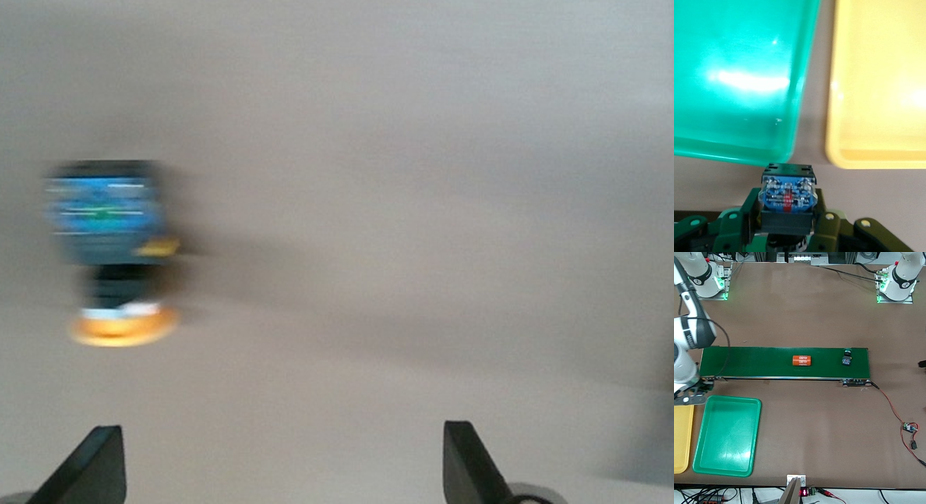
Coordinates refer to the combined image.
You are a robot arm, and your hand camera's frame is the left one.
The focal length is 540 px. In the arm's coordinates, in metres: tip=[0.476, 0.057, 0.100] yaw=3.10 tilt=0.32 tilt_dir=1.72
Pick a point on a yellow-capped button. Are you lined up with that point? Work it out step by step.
Yellow-capped button: pixel (115, 246)
Spot straight below the gripper: (285, 269)
Offset right in the picture ≈ -0.069 m
Offset up in the picture ≈ 0.029 m
Picture right, in the arm's axes = (cos(yaw), sin(yaw)) = (cos(3.10), sin(3.10)) = (-0.999, 0.042)
Picture up, in the arm's axes = (-sin(yaw), cos(yaw)) = (-0.042, -0.999)
Move = offset right · picture right + offset up · picture up = -0.069 · (-0.999, 0.042) + 0.029 · (-0.042, -0.999) = (0.068, -0.032) m
Target = tip + move = (0.476, 0.057) + (0.068, -0.032) = (0.544, 0.025) m
Length of the move = √(0.068² + (-0.032)²) = 0.075 m
Lined up (within 0.02 m)? 0.075 ≥ 0.02, so no
